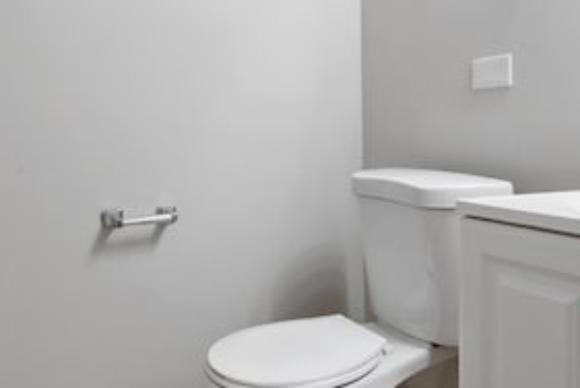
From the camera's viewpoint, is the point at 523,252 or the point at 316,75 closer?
the point at 523,252

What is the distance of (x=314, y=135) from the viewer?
192 centimetres

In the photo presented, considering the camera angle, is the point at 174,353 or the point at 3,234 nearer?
the point at 3,234

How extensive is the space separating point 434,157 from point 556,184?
38 centimetres

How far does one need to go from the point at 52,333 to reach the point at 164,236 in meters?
0.40

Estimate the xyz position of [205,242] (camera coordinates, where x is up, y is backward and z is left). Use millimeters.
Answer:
(-142, -1756, 267)

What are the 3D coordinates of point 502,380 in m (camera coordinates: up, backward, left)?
(-0.30, -0.99, -0.34)

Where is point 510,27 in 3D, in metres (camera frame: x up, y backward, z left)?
(0.43, -1.46, -0.56)

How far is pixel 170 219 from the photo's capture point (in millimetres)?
1638

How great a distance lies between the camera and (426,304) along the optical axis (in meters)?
1.45

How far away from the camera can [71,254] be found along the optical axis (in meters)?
1.56

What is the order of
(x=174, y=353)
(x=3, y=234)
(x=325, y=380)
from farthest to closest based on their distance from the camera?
(x=174, y=353)
(x=3, y=234)
(x=325, y=380)

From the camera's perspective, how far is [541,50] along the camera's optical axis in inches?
55.2

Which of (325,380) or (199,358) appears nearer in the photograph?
(325,380)

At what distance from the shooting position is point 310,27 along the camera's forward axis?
1869mm

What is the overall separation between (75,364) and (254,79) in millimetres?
987

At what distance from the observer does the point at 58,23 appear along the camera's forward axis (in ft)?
4.82

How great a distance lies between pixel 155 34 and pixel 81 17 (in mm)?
215

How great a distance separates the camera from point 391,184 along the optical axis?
1.46 metres

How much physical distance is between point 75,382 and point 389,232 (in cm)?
96

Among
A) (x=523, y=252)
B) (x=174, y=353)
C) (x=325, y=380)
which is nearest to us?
(x=523, y=252)

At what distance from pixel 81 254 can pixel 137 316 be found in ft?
0.82

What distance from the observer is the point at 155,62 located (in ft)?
5.30
